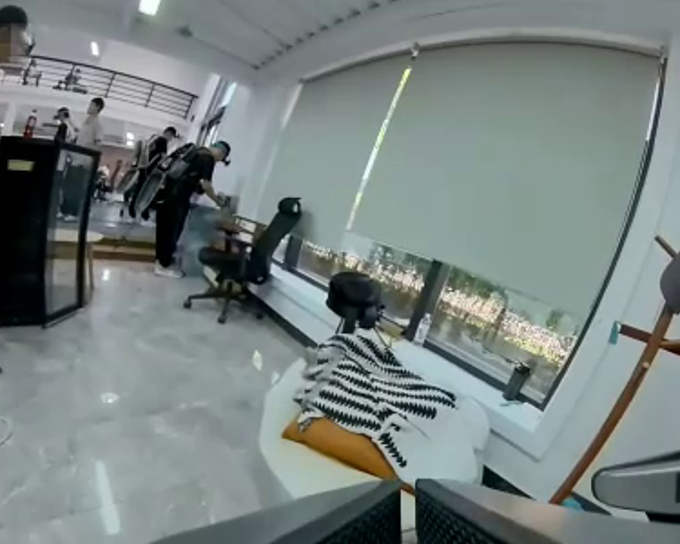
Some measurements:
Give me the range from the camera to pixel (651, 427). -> 0.495 m.
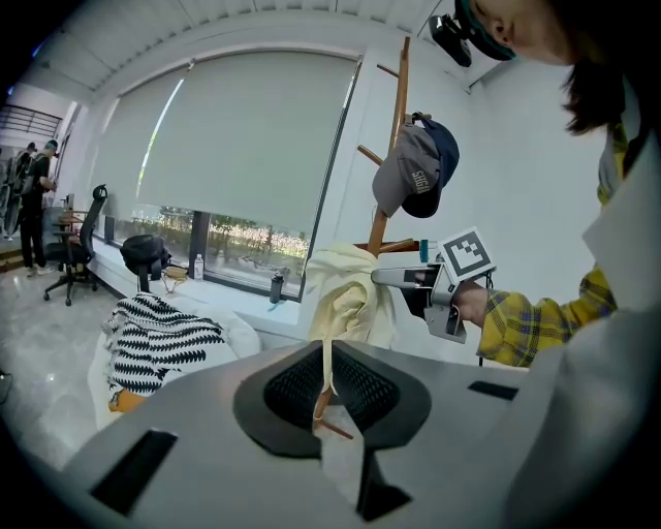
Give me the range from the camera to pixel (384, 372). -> 0.061 m.
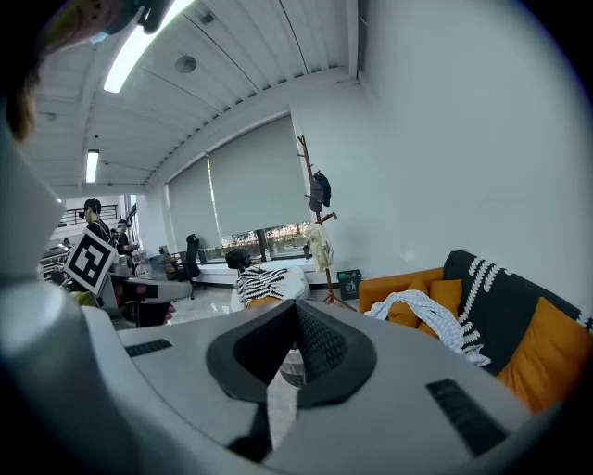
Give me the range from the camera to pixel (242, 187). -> 2.106 m.
